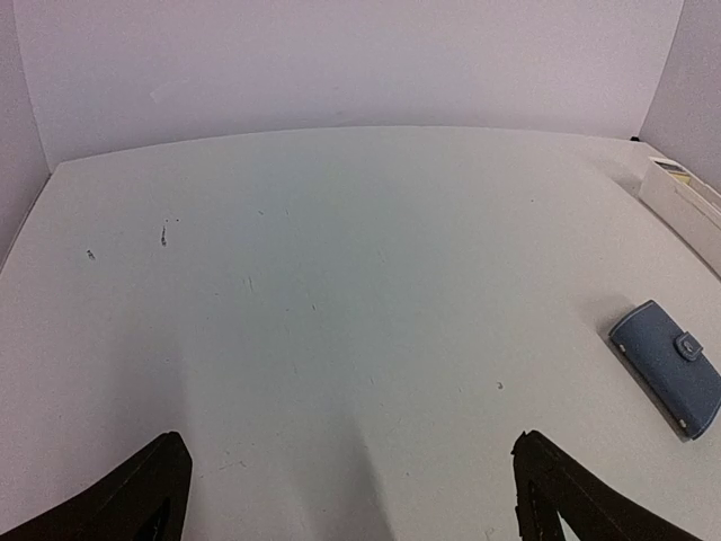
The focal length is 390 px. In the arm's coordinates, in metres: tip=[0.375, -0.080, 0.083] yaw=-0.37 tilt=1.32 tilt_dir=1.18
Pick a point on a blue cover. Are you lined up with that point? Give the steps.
Blue cover: at (665, 354)
Going straight down, the gripper lands at: (332, 522)
Error right in the image ≈ 0.232 m
Error up in the image ≈ 0.079 m
Image right, in the arm's axes = (cos(yaw), sin(yaw)) = (cos(-0.37), sin(-0.37)) = (0.932, -0.362)
Image up, in the arm's axes = (-sin(yaw), cos(yaw)) = (0.362, 0.932)
Move = error right × image right + error up × image up = 0.232 × (0.932, -0.362) + 0.079 × (0.362, 0.932) = (0.245, -0.010) m
Target = tip + move = (0.375, -0.080) + (0.245, -0.010) = (0.620, -0.090) m
Distance to move = √(0.245² + (-0.010)²) = 0.245 m
Lined up (within 0.02 m)? 0.245 ≥ 0.02, so no
